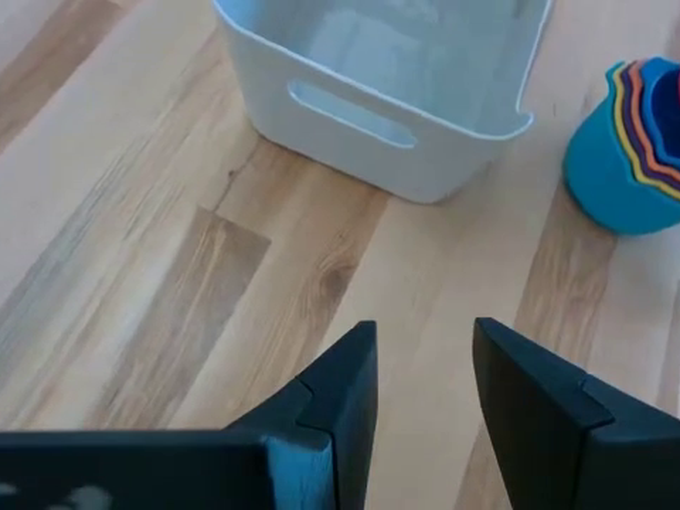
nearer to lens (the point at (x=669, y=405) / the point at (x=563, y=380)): the point at (x=563, y=380)
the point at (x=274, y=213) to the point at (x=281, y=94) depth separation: 39 millimeters
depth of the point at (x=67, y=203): 233 millimeters
